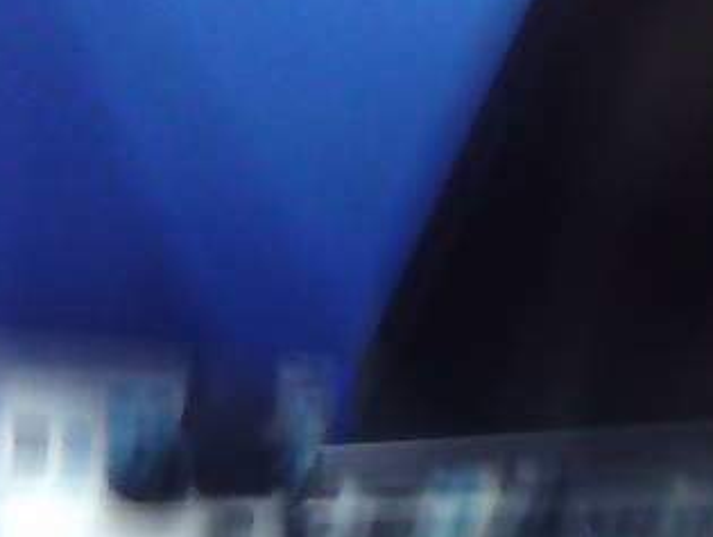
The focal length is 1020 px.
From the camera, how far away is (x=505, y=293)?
0.389m

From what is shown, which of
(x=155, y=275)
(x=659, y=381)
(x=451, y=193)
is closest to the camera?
(x=451, y=193)

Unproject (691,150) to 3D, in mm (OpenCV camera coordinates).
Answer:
(121, -43, 369)

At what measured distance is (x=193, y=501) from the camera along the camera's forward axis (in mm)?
525

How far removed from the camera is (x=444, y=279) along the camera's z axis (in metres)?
0.373

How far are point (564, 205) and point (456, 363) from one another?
0.081m

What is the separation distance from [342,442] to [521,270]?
0.342 feet

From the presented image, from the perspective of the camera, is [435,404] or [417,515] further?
[417,515]

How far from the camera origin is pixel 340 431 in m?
0.415

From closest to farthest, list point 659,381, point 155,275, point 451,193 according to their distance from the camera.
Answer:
1. point 451,193
2. point 659,381
3. point 155,275

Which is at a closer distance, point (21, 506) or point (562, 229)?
point (562, 229)

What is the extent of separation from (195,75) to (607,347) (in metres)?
0.245

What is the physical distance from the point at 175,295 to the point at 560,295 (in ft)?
0.959

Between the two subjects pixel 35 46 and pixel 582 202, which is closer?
pixel 582 202

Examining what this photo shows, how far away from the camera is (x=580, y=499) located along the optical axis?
60.2cm

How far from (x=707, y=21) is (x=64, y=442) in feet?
1.218

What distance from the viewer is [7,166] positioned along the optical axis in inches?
21.59

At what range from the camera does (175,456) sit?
20.83 inches

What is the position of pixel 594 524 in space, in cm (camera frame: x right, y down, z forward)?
(14.0, 15.1, 58.6)

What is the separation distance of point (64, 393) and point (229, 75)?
0.620 feet

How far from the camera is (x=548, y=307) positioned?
0.403m

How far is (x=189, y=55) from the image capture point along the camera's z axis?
0.524 m

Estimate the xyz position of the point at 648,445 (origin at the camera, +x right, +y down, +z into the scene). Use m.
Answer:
(0.146, 0.088, 0.498)
